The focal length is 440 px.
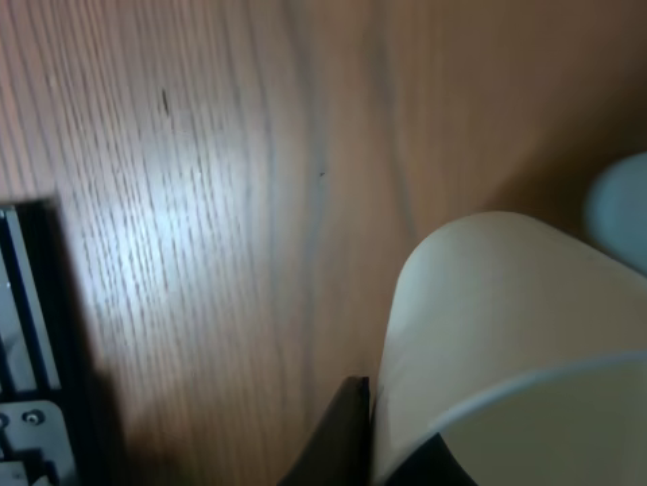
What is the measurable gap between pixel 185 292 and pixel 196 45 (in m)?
0.14

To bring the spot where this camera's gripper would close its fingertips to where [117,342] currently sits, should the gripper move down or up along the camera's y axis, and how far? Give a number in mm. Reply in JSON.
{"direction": "down", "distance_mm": 26}

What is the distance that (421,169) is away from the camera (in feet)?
0.79

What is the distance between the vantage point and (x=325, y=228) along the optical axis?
0.25 m

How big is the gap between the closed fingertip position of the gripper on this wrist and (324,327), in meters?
0.17

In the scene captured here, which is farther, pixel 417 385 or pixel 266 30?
pixel 266 30

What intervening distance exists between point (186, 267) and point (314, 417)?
0.12m

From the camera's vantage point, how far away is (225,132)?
24.8 cm

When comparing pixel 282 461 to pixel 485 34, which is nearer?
pixel 485 34

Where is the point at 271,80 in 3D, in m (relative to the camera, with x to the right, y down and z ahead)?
(-0.027, -0.088, 0.240)

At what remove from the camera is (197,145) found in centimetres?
25.0

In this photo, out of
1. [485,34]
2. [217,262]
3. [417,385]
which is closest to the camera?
[417,385]

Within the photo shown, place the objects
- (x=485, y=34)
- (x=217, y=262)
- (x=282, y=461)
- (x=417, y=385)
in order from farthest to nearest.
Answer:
(x=282, y=461) > (x=217, y=262) > (x=485, y=34) > (x=417, y=385)

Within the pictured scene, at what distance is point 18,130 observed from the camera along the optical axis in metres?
0.26

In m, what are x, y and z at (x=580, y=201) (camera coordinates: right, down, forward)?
(0.148, -0.024, 0.238)

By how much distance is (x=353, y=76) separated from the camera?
0.23 m

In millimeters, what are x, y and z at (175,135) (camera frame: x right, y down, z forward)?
(-81, -59, 250)

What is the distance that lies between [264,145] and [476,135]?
118 mm

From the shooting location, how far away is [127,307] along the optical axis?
272mm

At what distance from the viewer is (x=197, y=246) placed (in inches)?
10.30

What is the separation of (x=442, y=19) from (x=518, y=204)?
109 mm

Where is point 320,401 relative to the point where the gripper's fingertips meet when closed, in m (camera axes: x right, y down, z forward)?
(-0.010, 0.065, 0.180)

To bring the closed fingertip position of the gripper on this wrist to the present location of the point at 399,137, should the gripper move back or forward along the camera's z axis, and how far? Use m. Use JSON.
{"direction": "forward", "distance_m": 0.145}

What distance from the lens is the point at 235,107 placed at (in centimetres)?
24.4

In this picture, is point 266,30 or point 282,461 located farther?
point 282,461

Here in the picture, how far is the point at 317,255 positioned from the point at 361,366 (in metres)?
0.07

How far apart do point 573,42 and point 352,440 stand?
244 mm
